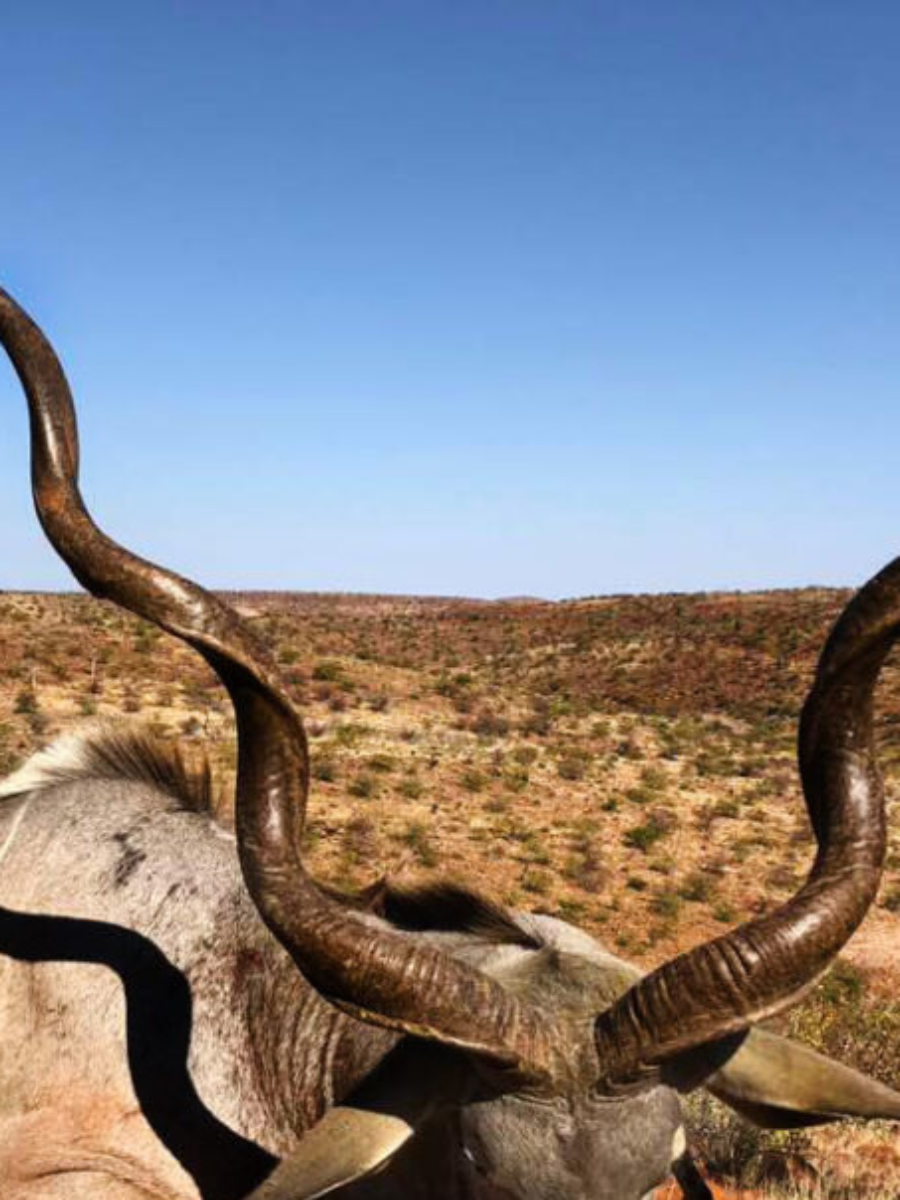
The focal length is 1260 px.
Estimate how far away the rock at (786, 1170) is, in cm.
585.2
